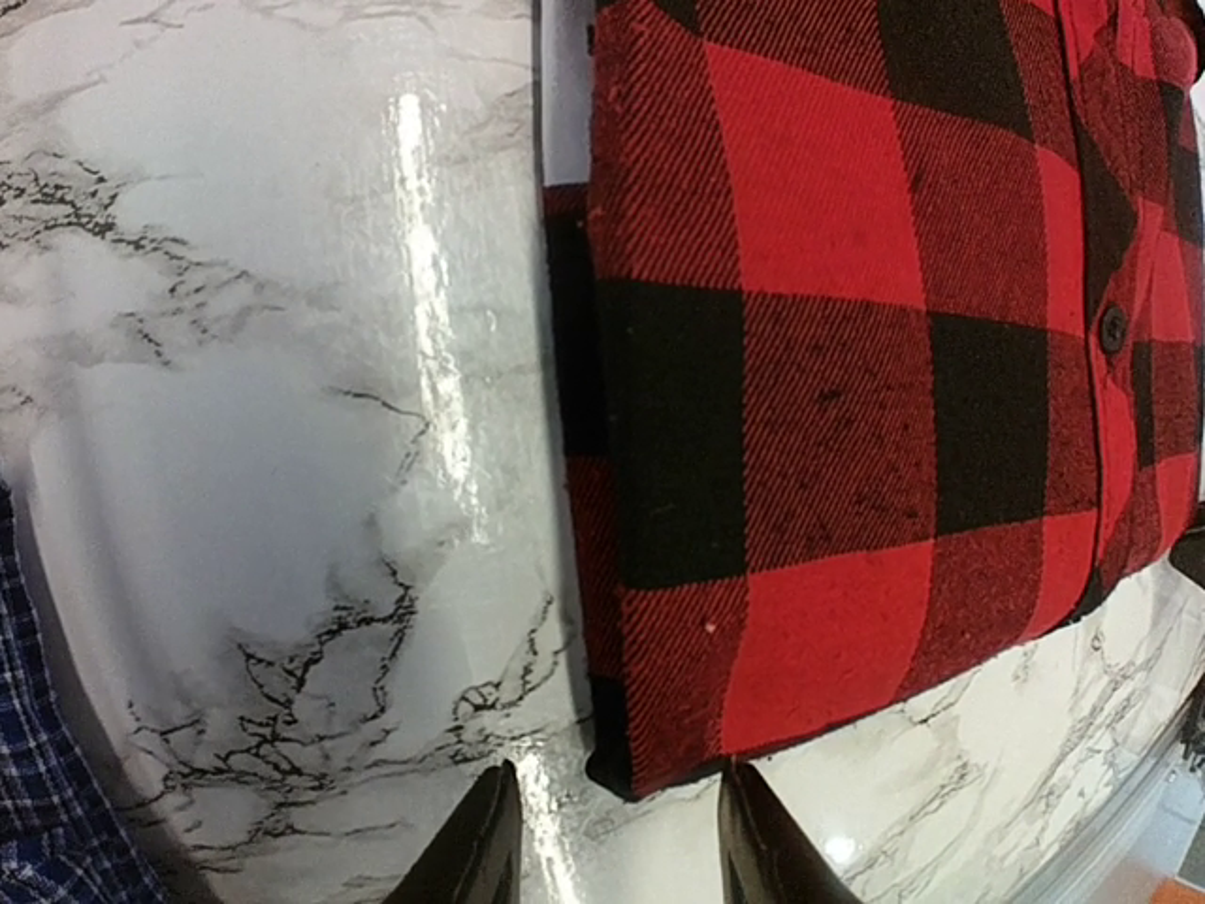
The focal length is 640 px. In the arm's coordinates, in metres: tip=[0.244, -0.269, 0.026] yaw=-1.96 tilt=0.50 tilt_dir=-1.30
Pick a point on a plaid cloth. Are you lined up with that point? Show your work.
Plaid cloth: pixel (893, 230)
Where the gripper would land: (582, 742)
Error right in the picture ≈ 0.048 m
Error up in the picture ≈ 0.090 m
Picture right, in the arm's axes = (cos(yaw), sin(yaw)) = (cos(-1.96), sin(-1.96)) = (-0.379, -0.925)
Picture up, in the arm's axes = (-sin(yaw), cos(yaw)) = (0.925, -0.379)
Move = error right · picture right + error up · picture up = 0.048 · (-0.379, -0.925) + 0.090 · (0.925, -0.379) = (0.065, -0.079) m
Goal = tip + move = (0.244, -0.269) + (0.065, -0.079) = (0.309, -0.348) m
Length of the move = √(0.065² + (-0.079)²) = 0.102 m
Lined up (within 0.02 m)? 0.102 ≥ 0.02, so no
